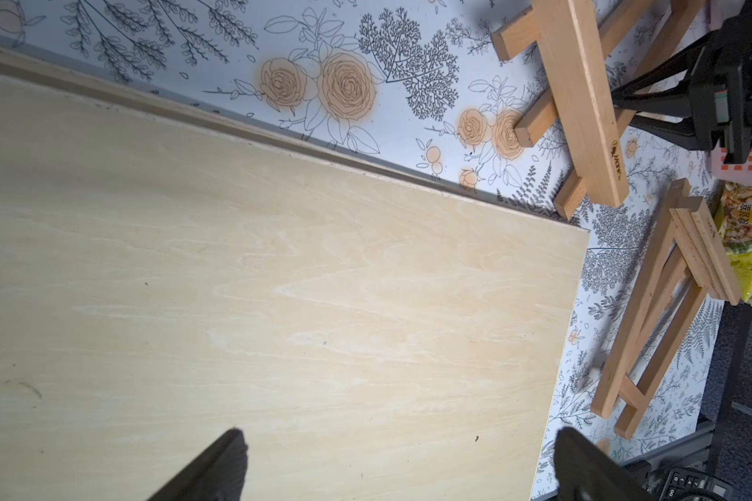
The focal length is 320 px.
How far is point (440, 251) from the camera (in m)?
0.249
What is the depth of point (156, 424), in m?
0.185
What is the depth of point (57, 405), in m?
0.164
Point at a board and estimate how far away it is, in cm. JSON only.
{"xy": [190, 282], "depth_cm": 18.0}
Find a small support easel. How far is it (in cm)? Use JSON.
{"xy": [684, 222], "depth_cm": 36.1}
